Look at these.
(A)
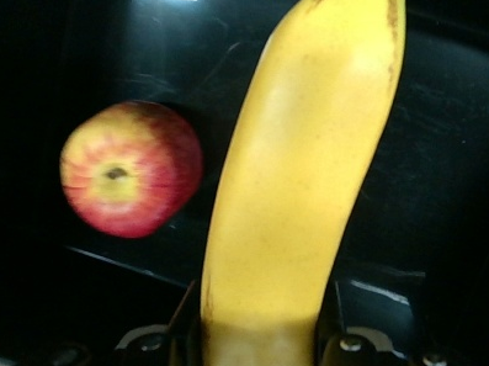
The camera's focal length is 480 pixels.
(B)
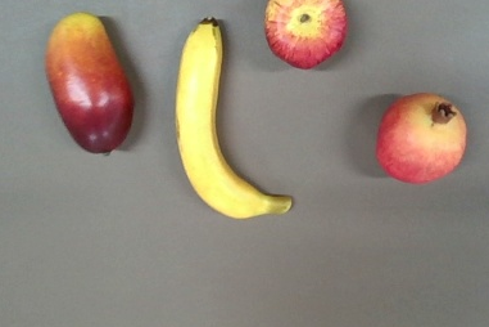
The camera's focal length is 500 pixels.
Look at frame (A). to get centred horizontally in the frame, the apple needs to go right.
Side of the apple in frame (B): right.
